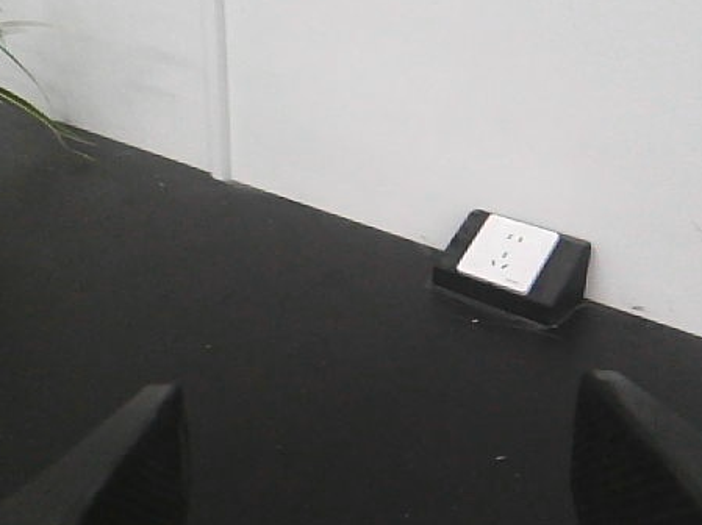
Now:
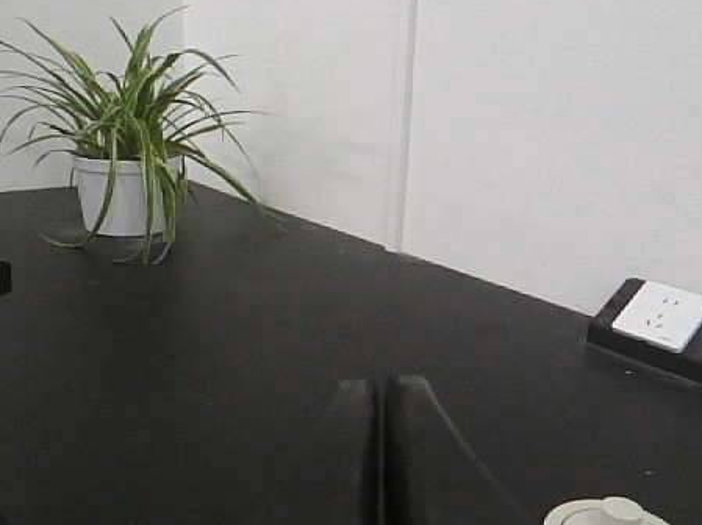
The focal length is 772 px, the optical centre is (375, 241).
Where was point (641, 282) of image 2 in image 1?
[486, 214]
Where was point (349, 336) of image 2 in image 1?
[169, 310]
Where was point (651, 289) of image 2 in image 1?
[495, 224]
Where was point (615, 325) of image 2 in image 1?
[460, 267]
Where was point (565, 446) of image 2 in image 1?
[413, 434]
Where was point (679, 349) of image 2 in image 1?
[524, 291]
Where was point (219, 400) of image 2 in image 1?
[5, 430]
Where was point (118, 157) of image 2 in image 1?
out of view
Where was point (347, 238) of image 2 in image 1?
[167, 164]
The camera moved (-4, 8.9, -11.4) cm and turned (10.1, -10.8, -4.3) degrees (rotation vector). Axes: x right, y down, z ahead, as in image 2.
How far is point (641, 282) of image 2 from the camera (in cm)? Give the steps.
Match in image 1: (486, 214)
Lens distortion: small
With the camera's turn undone = (486, 214) rotated by (-10.1, 10.8, 4.3) degrees = (639, 368)
Parallax in y = 368 - 282 = 86 px
Pixels from centre = 368 - 241 = 127 px
Depth = (focal length × move down - pixels from centre × move ahead) / parallax = (772 × 8.9 - 127 × (-11.4)) / 86 = (6870.8 - (-1447.8)) / 86 = 8318.6 / 86 = 96.7 cm
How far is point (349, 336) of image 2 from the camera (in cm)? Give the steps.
Match in image 1: (169, 310)
Lens distortion: small
With the camera's turn undone = (169, 310) rotated by (-10.1, 10.8, 4.3) degrees = (306, 436)
Parallax in y = 436 - 336 = 100 px
Pixels from centre = 436 - 241 = 195 px
Depth = (focal length × move down - pixels from centre × move ahead) / parallax = (772 × 8.9 - 195 × (-11.4)) / 100 = (6870.8 - (-2223)) / 100 = 9093.8 / 100 = 90.9 cm
